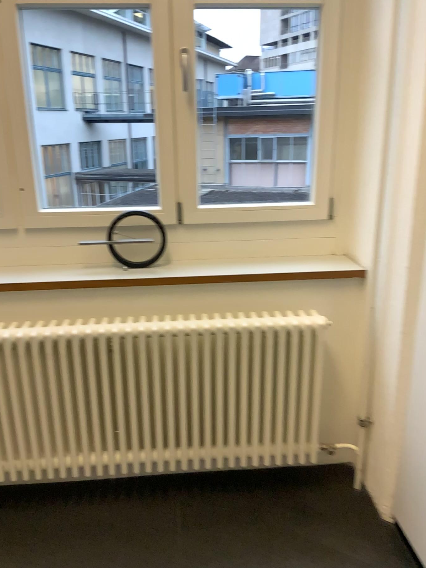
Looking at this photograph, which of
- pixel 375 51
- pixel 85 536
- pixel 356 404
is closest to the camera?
pixel 375 51

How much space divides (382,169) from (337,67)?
0.44 meters

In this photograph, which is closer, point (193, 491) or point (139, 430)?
point (139, 430)

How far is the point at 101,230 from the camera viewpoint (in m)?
2.00

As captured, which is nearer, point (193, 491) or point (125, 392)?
point (125, 392)

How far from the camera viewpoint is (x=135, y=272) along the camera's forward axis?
1.90 metres

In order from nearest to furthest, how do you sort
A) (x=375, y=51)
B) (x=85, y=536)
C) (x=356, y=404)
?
(x=375, y=51) → (x=85, y=536) → (x=356, y=404)

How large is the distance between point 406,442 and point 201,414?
0.71 m

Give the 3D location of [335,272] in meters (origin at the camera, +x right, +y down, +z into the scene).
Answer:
(0.45, -0.04, 1.84)

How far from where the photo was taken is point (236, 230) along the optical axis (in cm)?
204

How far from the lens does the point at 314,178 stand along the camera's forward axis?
2051mm

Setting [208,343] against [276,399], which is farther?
[276,399]

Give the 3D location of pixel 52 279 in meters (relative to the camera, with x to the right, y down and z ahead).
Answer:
(-0.60, -0.02, 1.85)

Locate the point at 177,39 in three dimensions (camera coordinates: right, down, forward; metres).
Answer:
(-0.13, -0.89, 1.81)

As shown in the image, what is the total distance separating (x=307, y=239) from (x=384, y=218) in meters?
0.40

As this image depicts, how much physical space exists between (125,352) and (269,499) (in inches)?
32.3

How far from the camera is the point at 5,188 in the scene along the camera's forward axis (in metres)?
1.88

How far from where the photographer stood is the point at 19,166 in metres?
1.86

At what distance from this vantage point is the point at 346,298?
190 centimetres

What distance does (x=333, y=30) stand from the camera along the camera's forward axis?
1.85 m

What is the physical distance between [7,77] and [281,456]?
1.72 metres

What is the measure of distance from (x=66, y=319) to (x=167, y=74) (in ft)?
3.19

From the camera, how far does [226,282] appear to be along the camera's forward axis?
1935mm
